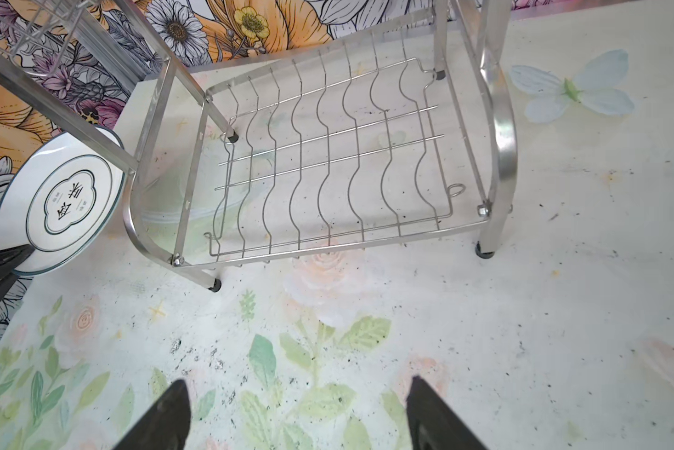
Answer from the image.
Q: how far to the white teal-rimmed plate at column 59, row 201 from the fingertips
Report lengths in centimeters. Reply in plain English.
A: 43.2 centimetres in a straight line.
